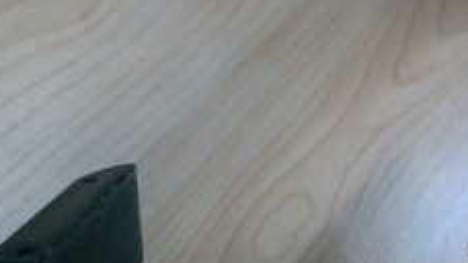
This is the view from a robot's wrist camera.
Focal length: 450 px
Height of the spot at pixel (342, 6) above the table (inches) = 0.0
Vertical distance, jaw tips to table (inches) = 1.0
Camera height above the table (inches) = 5.3
